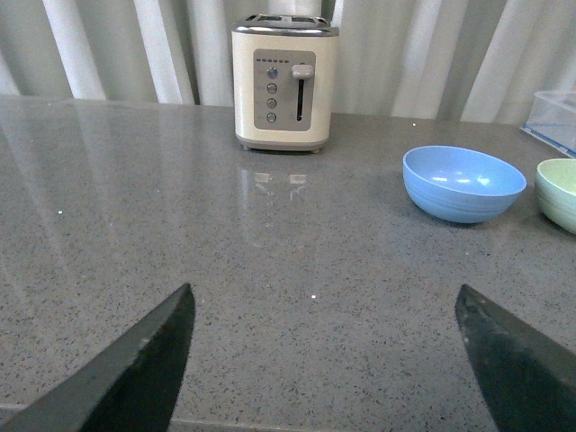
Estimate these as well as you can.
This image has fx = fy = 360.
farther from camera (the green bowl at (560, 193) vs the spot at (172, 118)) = the spot at (172, 118)
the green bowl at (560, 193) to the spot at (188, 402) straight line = 42.2 cm
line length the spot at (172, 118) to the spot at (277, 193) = 36.4 cm
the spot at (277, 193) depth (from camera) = 47.2 cm
